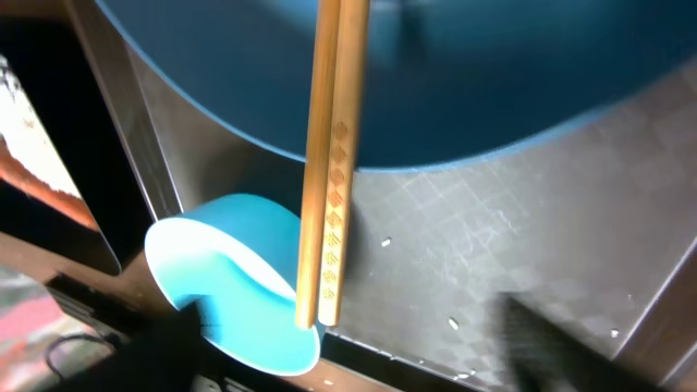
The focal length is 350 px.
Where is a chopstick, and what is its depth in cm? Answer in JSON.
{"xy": [328, 200], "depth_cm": 11.0}
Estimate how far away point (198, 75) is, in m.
0.128
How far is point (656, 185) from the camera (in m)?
0.122
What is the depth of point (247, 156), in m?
0.199
